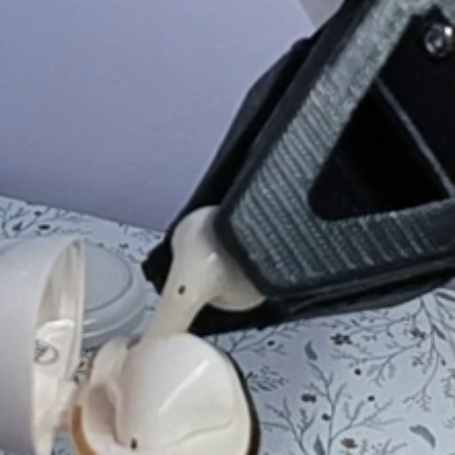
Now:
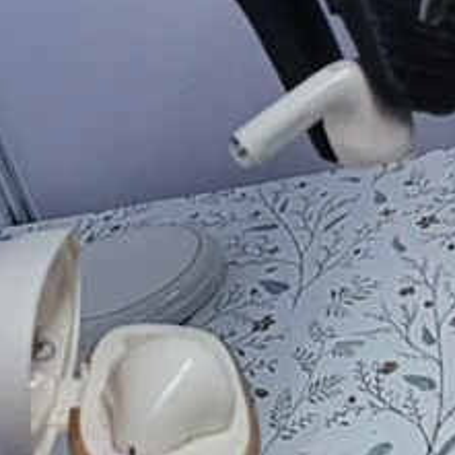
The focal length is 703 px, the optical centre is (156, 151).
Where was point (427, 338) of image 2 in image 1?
[318, 448]
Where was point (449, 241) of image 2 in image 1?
[357, 366]
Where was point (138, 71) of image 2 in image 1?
[122, 90]
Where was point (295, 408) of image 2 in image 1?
out of view
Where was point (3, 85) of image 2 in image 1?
out of view
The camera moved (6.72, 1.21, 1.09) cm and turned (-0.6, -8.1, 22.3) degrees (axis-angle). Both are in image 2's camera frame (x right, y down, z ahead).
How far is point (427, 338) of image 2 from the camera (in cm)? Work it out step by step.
Match in image 1: (318, 448)
Lens distortion: too large to triangulate
Depth ≈ 40.3 cm
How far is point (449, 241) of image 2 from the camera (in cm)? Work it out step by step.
Match in image 1: (357, 366)
Lens distortion: too large to triangulate
Depth ≈ 49.5 cm
